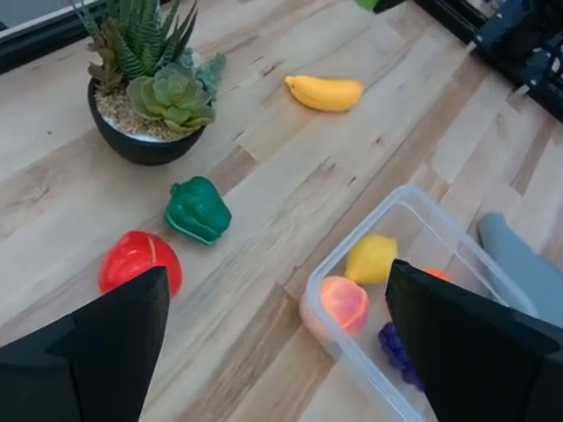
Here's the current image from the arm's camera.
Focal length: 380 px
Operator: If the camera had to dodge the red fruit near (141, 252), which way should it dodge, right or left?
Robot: right
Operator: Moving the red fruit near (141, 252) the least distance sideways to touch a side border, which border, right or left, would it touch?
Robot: left
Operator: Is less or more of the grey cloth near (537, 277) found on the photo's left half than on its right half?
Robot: less
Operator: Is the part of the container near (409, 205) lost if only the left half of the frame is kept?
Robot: yes
